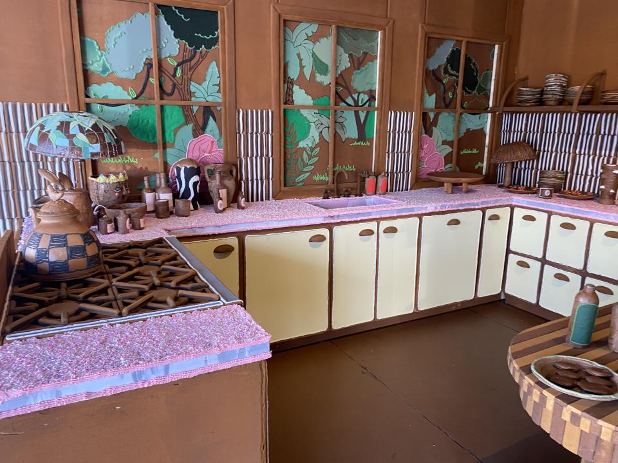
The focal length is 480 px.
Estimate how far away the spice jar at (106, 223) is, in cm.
274.2
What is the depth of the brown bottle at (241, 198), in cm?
350.8
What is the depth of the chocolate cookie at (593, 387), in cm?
167.5
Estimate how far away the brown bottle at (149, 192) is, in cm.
322.9
